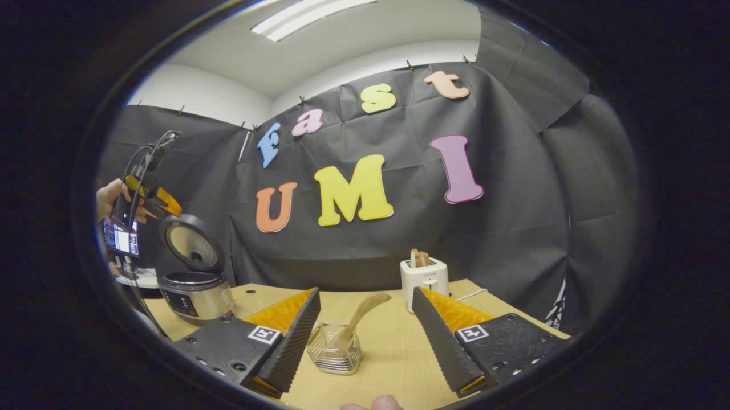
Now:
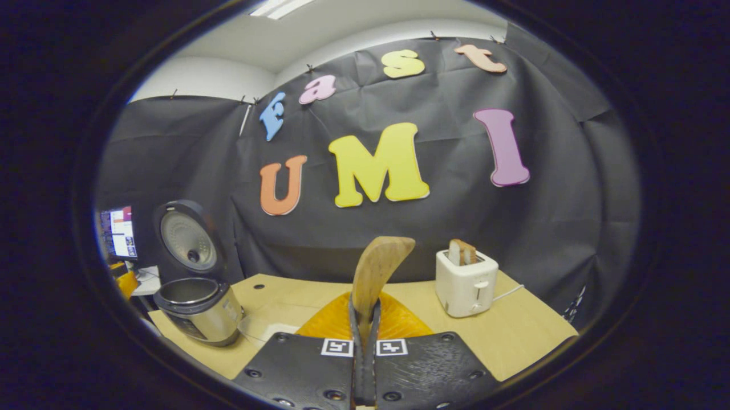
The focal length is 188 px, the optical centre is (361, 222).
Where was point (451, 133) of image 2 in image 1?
[413, 161]
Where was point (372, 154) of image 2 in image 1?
[348, 181]
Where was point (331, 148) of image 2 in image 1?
[316, 176]
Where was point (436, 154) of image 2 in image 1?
[399, 180]
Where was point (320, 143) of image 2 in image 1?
[308, 172]
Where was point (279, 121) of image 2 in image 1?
[275, 149]
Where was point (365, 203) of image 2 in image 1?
[342, 222]
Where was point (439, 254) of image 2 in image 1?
[402, 262]
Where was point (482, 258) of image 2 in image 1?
[434, 262]
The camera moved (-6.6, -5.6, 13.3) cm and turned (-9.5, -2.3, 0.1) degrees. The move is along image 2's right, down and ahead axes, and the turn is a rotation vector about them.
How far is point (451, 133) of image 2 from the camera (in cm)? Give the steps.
Match in image 1: (413, 161)
Lens distortion: too large to triangulate
Estimated depth: about 50.3 cm
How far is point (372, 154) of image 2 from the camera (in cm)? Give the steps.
Match in image 1: (348, 181)
Lens distortion: too large to triangulate
Estimated depth: about 64.0 cm
